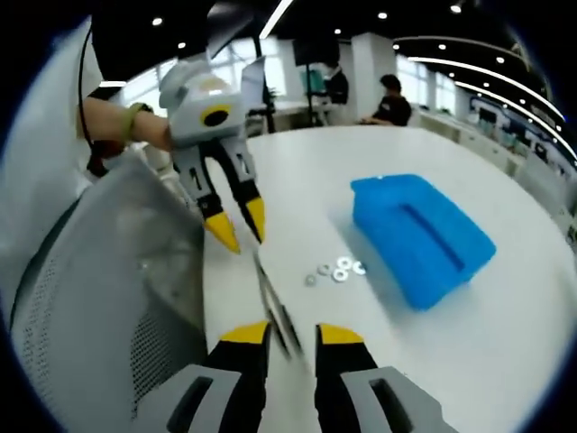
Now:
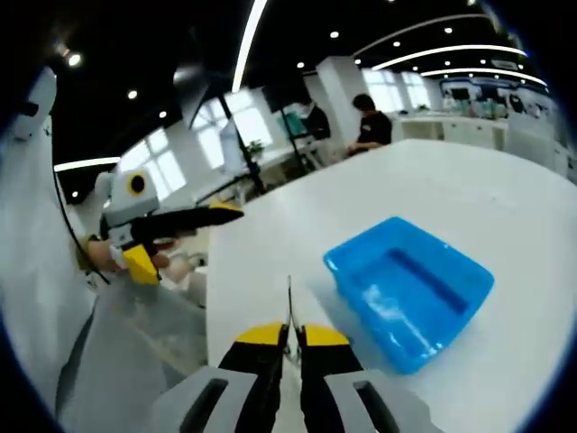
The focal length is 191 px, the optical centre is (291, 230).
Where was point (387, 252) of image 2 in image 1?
[401, 204]
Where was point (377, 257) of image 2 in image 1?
[391, 205]
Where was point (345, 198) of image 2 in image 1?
[361, 154]
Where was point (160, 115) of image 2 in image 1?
[179, 46]
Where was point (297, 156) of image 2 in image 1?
[310, 112]
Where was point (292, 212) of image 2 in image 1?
[306, 152]
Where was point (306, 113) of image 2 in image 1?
[329, 75]
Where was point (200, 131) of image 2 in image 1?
[216, 67]
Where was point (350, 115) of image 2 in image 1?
[372, 90]
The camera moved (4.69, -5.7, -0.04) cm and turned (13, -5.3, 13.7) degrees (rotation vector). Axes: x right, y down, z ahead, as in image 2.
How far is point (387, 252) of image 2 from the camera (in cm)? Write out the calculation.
Same point in image 1: (401, 204)
Lens distortion: too large to triangulate
Estimated depth ≈ 25.3 cm
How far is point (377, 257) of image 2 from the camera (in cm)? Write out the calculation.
Same point in image 1: (391, 205)
Lens distortion: too large to triangulate
Estimated depth ≈ 25.3 cm
